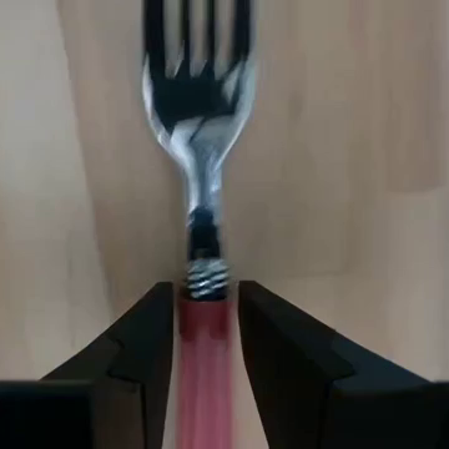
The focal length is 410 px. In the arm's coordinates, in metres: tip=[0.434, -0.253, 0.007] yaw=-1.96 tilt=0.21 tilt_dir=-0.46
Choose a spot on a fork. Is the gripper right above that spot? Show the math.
Fork: at (202, 187)
Going straight down, the gripper lands at: (212, 295)
Offset right in the image ~ -0.003 m
Offset up in the image ~ 0.029 m
Image right, in the arm's axes = (cos(yaw), sin(yaw)) = (cos(-1.96), sin(-1.96)) = (-0.379, -0.925)
Image up, in the arm's axes = (-sin(yaw), cos(yaw)) = (0.925, -0.379)
Move = offset right * image right + offset up * image up = -0.003 * (-0.379, -0.925) + 0.029 * (0.925, -0.379) = (0.028, -0.008) m
New position = tip + move = (0.434, -0.253) + (0.028, -0.008) = (0.462, -0.261) m
Distance to move = sqrt(0.028**2 + (-0.008)**2) = 0.029 m
Lined up (within 0.02 m)? 0.029 >= 0.02, so no
